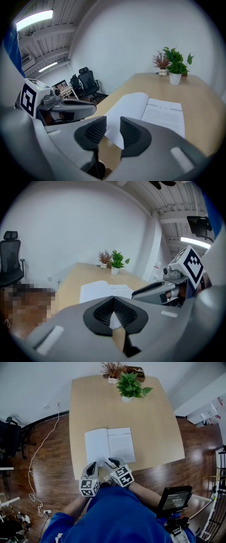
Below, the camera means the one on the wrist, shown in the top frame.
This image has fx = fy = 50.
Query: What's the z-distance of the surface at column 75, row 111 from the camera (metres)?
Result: 0.093 metres
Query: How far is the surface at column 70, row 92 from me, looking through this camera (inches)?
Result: 105.4 inches
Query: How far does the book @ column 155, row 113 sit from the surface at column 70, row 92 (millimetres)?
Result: 3690 millimetres
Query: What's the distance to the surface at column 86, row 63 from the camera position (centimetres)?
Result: 174.8 centimetres
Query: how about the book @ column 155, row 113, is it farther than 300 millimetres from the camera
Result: No
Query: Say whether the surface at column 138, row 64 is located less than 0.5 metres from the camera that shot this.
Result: No
